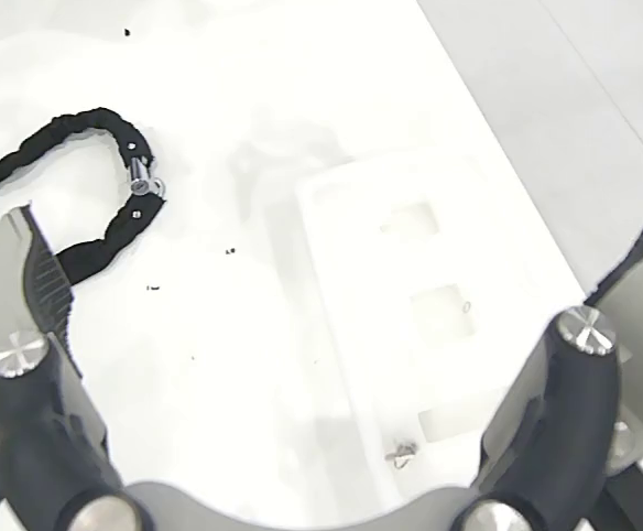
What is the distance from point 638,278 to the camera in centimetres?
8.4

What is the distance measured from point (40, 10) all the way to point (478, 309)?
24.74 inches

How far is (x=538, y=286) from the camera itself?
0.486 metres

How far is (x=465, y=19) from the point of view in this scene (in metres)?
1.399

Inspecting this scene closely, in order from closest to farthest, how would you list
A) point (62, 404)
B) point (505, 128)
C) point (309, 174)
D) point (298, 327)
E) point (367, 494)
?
point (62, 404), point (367, 494), point (298, 327), point (309, 174), point (505, 128)

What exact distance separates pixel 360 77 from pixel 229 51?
6.35 inches

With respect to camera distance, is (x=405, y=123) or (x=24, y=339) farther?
(x=405, y=123)

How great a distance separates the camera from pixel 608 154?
4.125ft

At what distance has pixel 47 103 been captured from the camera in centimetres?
57.8

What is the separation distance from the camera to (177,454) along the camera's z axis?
479 millimetres

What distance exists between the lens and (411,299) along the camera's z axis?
48.5cm

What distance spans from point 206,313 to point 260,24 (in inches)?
13.93

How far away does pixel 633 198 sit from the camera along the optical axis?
121.8cm

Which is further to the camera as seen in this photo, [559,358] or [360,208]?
[360,208]

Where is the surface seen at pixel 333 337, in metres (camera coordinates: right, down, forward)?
(0.009, 0.065, 0.506)

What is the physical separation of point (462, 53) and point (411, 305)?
1.115 meters

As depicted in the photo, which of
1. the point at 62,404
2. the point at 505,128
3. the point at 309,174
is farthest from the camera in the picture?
the point at 505,128

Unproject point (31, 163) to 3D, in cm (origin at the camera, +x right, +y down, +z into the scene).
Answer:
(-31.7, -10.9, 55.7)

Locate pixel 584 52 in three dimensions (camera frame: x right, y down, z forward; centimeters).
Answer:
(72.7, -58.4, 136.0)

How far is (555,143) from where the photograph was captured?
50.15 inches

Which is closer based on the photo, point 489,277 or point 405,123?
point 489,277

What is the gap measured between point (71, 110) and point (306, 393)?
40.4 centimetres
